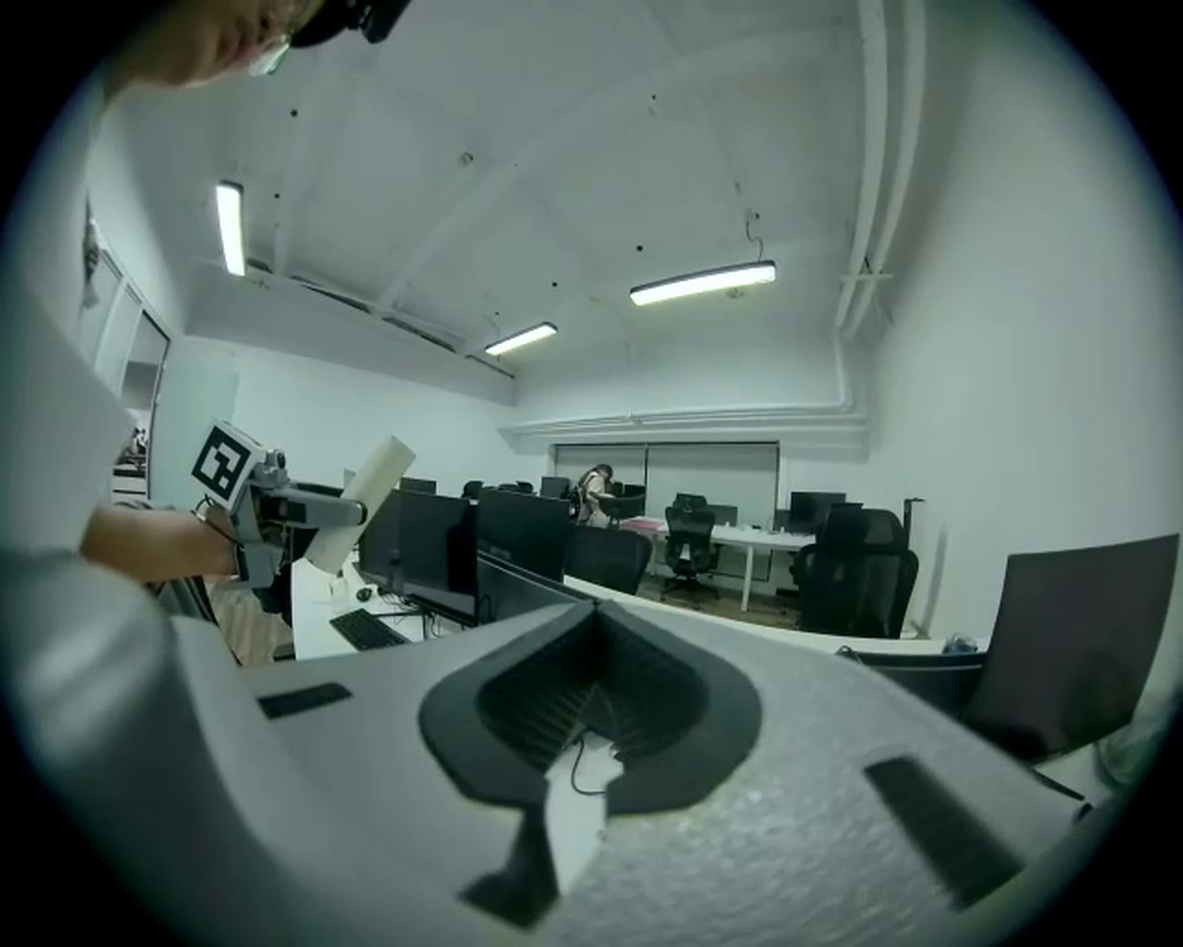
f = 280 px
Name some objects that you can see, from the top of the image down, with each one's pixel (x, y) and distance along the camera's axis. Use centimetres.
1. fluorescent ceiling light: [721, 278]; 179.0 cm
2. black computer monitor: [549, 487]; 455.3 cm
3. black computer monitor: [684, 500]; 271.0 cm
4. black computer monitor: [808, 511]; 252.3 cm
5. black computer monitor: [533, 533]; 101.0 cm
6. black computer monitor: [439, 535]; 75.4 cm
7. white desk: [753, 539]; 254.3 cm
8. black computer monitor: [379, 546]; 85.0 cm
9. black office chair: [690, 553]; 274.4 cm
10. black office chair: [614, 559]; 149.8 cm
11. black keyboard: [363, 629]; 67.2 cm

